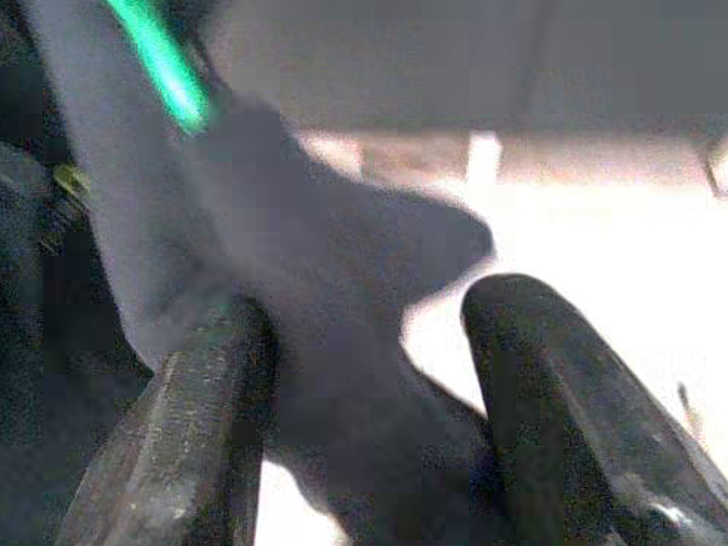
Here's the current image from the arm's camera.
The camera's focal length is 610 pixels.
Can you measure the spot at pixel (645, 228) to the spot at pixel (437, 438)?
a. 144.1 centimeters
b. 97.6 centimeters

b.

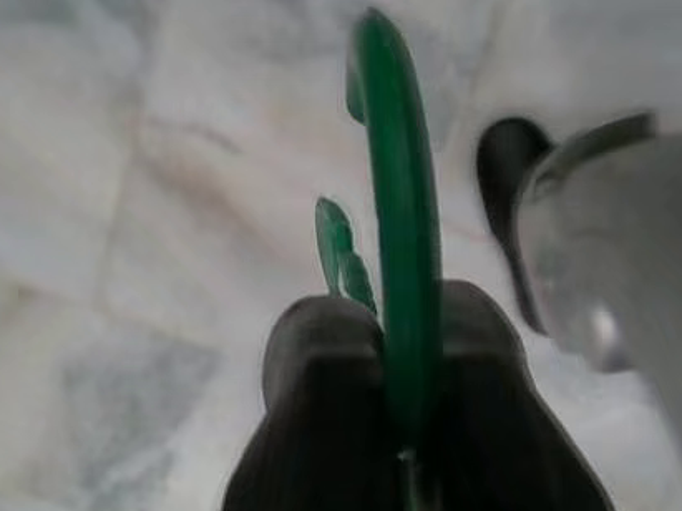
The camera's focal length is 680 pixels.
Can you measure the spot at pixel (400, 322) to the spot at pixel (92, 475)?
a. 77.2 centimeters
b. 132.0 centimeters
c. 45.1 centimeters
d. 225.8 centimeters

a.

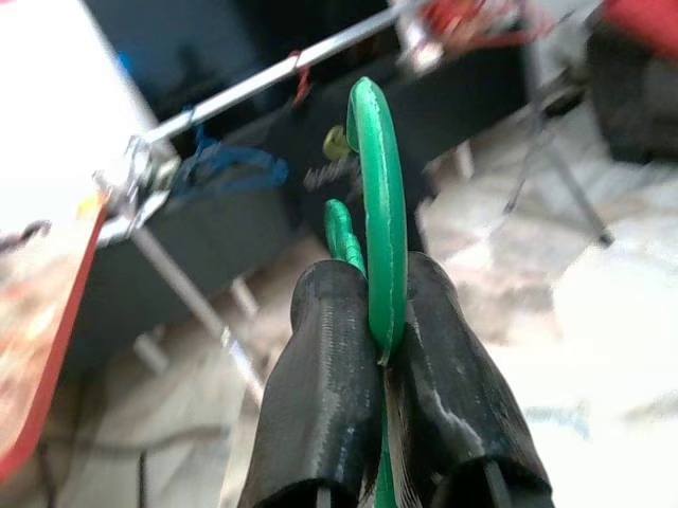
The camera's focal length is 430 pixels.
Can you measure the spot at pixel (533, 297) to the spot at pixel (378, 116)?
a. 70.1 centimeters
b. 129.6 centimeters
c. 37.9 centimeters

b.

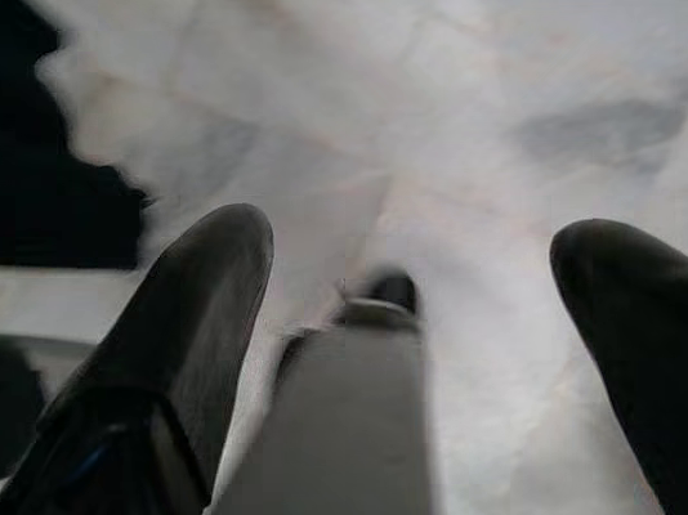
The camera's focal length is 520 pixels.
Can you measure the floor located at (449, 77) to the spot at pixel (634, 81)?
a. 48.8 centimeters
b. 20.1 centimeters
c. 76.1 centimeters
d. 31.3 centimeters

b.

